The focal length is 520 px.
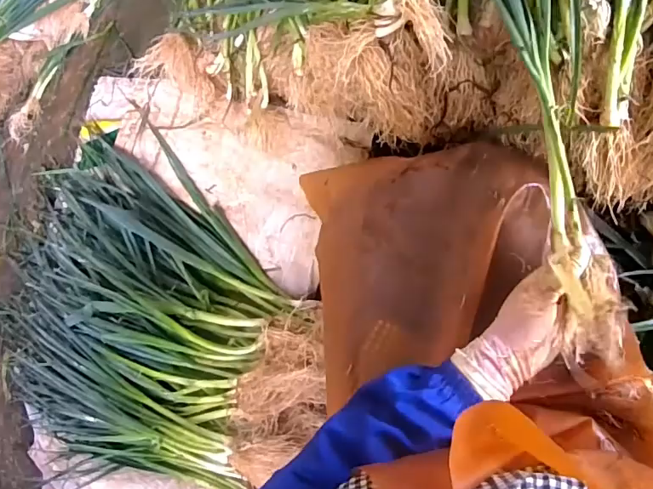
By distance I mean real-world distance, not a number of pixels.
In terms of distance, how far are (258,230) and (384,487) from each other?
27.72 inches

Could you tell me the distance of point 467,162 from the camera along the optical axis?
0.54 metres

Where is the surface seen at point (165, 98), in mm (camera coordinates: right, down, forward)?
(-367, -308, 1084)

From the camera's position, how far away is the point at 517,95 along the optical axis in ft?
1.73

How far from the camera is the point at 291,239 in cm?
95.1

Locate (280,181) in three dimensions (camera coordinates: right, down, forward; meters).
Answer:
(-0.085, -0.113, 0.948)

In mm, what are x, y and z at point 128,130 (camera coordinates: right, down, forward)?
(-467, -249, 1122)

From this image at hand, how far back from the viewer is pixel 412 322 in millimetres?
517

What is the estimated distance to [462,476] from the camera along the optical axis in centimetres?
28.0

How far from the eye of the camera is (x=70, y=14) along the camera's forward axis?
1.23 metres

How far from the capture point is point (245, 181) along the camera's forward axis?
98.0 cm

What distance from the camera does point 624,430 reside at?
433mm

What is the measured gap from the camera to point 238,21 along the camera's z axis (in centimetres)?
87.1
